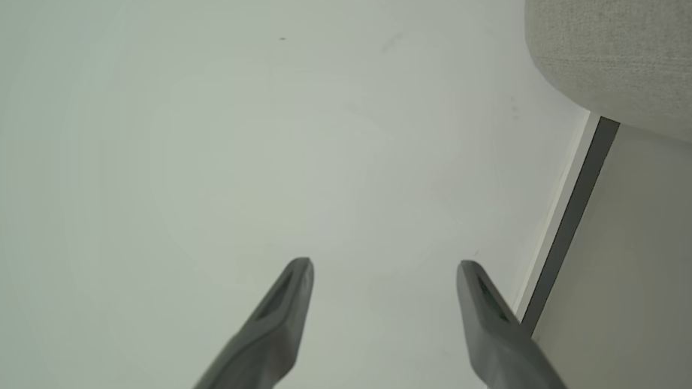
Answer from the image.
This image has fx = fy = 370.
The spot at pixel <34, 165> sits 669 millimetres from the camera.
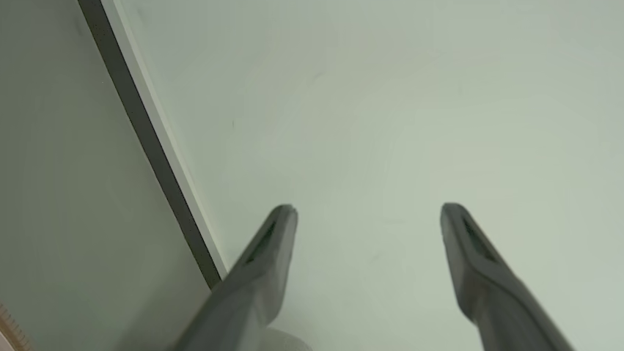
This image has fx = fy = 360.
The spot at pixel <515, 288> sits 68 millimetres from the camera.
